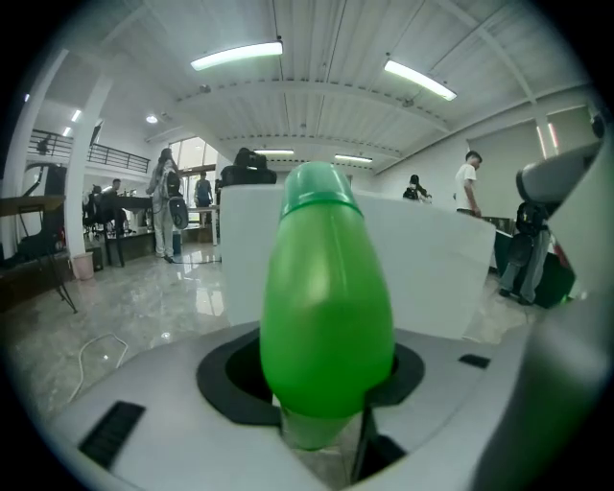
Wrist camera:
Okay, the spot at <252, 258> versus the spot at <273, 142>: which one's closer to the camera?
spot at <252, 258>
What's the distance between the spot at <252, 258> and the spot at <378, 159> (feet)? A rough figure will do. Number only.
18
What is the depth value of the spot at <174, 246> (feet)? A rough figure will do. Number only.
6
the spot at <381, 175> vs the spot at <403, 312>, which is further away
spot at <381, 175>
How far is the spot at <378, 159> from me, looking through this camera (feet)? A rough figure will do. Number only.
14
